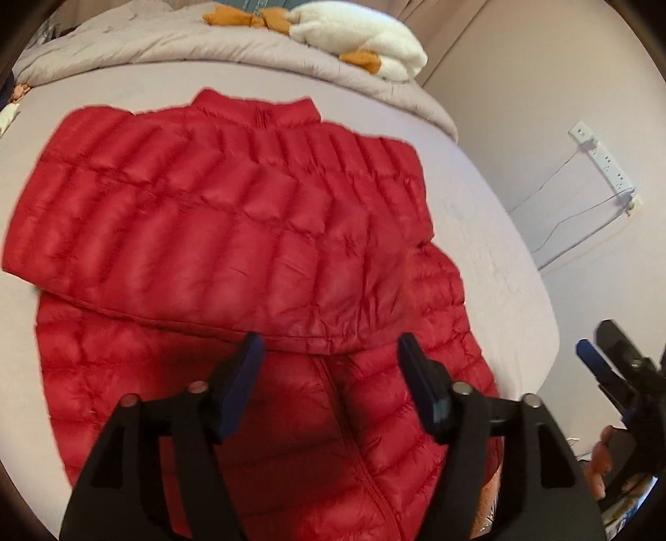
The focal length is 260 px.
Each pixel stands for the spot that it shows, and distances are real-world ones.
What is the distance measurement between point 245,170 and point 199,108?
0.171 m

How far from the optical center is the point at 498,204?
0.588 m

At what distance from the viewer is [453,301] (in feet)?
0.859

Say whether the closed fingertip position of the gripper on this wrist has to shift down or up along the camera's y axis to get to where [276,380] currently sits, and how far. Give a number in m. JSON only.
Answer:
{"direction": "down", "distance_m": 0.031}

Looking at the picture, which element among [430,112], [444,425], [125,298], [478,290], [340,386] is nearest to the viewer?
[444,425]

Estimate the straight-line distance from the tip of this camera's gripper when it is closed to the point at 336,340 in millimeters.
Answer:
41

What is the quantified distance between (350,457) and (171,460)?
109mm

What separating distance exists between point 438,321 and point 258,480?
0.694ft

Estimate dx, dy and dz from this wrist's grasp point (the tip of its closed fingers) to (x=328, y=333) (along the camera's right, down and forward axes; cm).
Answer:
(-0.3, 0.5, 3.7)

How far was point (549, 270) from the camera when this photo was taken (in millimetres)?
736

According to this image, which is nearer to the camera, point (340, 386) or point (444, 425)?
point (444, 425)

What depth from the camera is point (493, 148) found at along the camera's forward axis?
3.017ft

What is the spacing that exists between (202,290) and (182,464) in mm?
110

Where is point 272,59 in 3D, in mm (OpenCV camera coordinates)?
(-147, -517, 445)

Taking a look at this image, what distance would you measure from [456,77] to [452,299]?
1.478 meters

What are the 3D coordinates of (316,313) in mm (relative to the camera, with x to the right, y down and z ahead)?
(-11, 27, 166)

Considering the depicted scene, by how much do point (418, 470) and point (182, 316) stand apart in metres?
0.193

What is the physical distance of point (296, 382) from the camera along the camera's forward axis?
0.149 metres

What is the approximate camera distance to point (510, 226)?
0.555m

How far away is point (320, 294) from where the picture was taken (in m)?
0.170

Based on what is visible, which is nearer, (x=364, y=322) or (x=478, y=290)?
(x=364, y=322)

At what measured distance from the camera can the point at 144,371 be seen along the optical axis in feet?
0.374

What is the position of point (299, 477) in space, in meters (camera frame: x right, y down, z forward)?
(-0.020, 0.118, 0.112)

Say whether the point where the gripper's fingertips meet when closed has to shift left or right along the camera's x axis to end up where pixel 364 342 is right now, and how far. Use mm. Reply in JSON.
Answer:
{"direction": "right", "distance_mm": 23}

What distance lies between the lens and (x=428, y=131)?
2.144ft

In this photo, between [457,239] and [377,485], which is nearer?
[377,485]

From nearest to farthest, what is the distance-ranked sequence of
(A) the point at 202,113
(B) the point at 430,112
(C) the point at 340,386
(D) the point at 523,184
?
(C) the point at 340,386, (A) the point at 202,113, (B) the point at 430,112, (D) the point at 523,184
